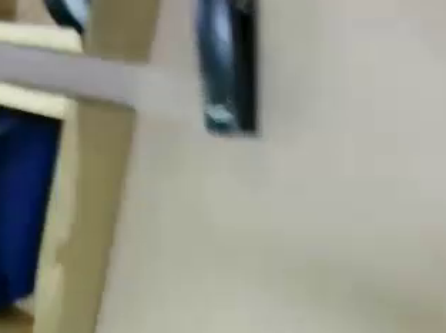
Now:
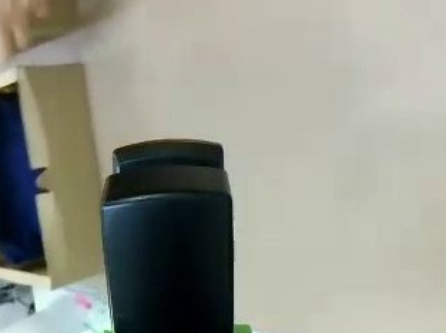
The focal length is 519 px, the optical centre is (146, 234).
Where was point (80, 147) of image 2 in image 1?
[103, 213]
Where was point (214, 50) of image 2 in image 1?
[330, 191]
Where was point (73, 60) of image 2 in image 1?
[125, 100]
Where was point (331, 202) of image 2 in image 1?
out of view
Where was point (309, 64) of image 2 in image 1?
[434, 264]
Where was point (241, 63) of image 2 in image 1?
[357, 223]
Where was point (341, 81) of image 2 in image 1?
out of view
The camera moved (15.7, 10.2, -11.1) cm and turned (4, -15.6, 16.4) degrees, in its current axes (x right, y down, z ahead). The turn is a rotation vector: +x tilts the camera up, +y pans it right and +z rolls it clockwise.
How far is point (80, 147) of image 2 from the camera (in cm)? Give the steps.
In image 1: (103, 213)
Lens distortion: small
With the camera's turn undone = (103, 213) rotated by (-4, 15.6, -16.4) degrees = (245, 242)
Shift in x = 245 - 80 = 165 px
Pixels from centre = 245 - 146 = 99 px
Depth = (focal length × move right - pixels from centre × move ahead) / shift = (519 × 15.7 - 99 × (-11.1)) / 165 = (8148.3 - (-1098.9)) / 165 = 9247.2 / 165 = 56.0 cm
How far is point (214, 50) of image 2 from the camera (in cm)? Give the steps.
In image 1: (330, 191)
Lens distortion: too large to triangulate
Estimated depth ≈ 43.0 cm
